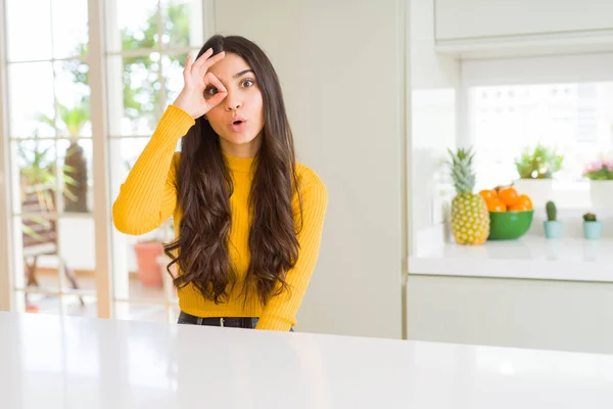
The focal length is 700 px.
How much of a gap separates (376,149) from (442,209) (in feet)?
1.88

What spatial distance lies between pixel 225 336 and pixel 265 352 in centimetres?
12

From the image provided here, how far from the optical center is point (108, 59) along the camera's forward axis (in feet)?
9.37

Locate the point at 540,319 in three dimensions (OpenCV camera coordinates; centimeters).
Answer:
(75, 37, 224)

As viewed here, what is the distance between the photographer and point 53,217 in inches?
124

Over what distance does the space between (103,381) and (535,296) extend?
5.57ft

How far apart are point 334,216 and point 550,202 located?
1.00 m

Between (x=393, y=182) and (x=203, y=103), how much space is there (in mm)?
917

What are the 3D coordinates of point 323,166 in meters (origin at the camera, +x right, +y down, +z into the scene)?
(0.06, -0.13, 2.40)

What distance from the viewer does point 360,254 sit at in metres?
2.38

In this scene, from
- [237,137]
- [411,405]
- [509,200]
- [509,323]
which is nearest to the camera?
[411,405]

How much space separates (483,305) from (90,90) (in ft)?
5.75

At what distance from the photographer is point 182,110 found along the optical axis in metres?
1.58

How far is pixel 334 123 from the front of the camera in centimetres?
238

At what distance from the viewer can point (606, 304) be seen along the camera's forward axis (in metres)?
2.17

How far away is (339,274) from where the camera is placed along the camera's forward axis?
240 cm

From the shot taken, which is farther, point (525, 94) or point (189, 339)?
point (525, 94)

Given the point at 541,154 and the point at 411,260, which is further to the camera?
the point at 541,154

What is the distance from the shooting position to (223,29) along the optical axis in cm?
250

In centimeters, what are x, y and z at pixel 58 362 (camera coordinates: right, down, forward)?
(-34, 21, 95)

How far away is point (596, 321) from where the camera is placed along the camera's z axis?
218 centimetres

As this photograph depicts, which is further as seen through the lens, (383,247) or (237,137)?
(383,247)

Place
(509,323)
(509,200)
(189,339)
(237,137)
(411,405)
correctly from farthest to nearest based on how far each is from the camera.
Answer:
(509,200), (509,323), (237,137), (189,339), (411,405)
